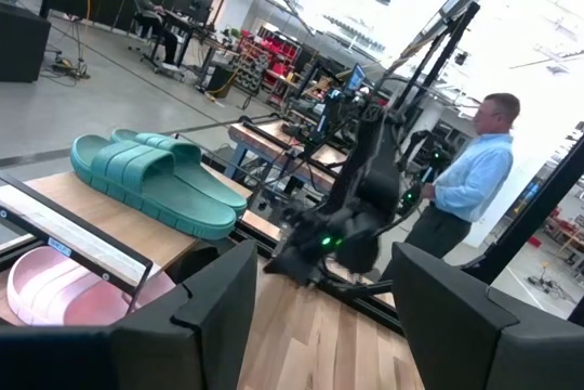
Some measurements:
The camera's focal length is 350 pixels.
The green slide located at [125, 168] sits 46.5 centimetres from the camera.
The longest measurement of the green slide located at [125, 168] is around 25.3 centimetres.
